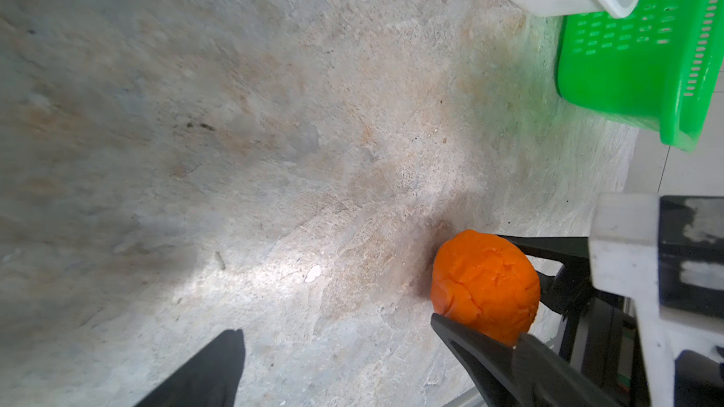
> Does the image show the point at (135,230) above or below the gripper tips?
In the image, the point at (135,230) is above the gripper tips.
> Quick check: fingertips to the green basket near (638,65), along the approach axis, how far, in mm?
176mm in the pointing direction.
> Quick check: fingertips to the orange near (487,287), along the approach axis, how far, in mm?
61mm in the pointing direction.
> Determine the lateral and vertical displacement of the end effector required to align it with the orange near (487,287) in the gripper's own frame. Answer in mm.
Move the gripper 60mm to the right and 45mm down.
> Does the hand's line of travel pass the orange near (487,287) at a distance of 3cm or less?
no
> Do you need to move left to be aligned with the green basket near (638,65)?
no
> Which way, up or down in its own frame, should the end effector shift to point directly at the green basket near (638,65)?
It's up.
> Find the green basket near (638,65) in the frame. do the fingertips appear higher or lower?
The fingertips are lower in the frame.
